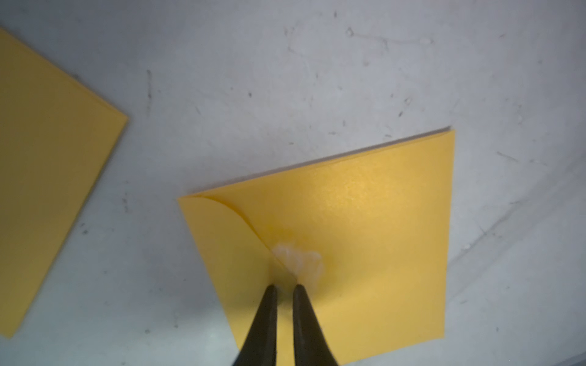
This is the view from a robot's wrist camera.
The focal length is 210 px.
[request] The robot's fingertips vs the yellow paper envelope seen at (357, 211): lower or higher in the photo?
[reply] Lower.
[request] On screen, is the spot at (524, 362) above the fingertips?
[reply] No.
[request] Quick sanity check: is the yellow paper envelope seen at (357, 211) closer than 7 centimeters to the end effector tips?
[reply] Yes.
